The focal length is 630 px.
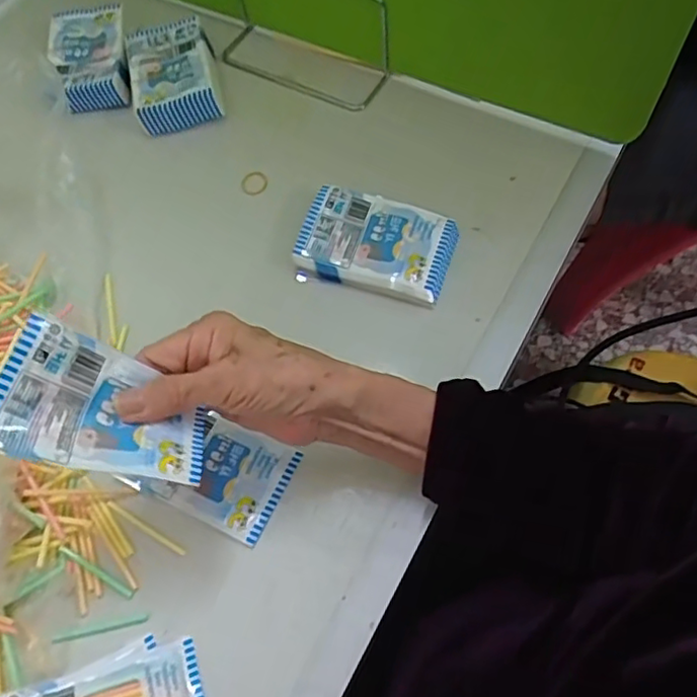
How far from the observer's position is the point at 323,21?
0.539 m

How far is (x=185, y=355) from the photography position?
337 millimetres

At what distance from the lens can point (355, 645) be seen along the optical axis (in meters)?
0.356

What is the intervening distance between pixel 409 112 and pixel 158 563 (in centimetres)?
40.3

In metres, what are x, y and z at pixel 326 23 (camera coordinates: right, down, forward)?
(-0.019, -0.280, 0.543)

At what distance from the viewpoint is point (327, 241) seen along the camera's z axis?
1.502 ft

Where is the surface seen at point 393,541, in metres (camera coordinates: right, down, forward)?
(0.027, 0.115, 0.374)

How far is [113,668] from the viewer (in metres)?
0.345

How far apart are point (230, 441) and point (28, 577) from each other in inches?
5.43

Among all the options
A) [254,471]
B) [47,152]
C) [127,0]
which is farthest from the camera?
[127,0]

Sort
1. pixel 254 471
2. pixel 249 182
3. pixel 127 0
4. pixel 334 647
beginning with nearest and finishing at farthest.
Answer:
pixel 334 647 → pixel 254 471 → pixel 249 182 → pixel 127 0

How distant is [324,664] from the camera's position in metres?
0.353

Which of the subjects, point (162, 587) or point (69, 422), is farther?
point (162, 587)

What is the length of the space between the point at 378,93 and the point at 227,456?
328mm

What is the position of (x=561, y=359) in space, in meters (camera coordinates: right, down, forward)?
(0.333, 0.017, 0.982)

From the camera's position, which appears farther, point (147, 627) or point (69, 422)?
point (147, 627)

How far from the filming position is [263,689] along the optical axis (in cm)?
34.8

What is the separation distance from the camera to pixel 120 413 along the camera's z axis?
320 millimetres

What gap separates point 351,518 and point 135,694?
0.149 metres

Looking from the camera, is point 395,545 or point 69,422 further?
point 395,545

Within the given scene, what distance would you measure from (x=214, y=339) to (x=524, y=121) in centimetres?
32.1

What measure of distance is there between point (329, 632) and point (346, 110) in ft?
1.332

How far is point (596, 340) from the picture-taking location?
994 millimetres
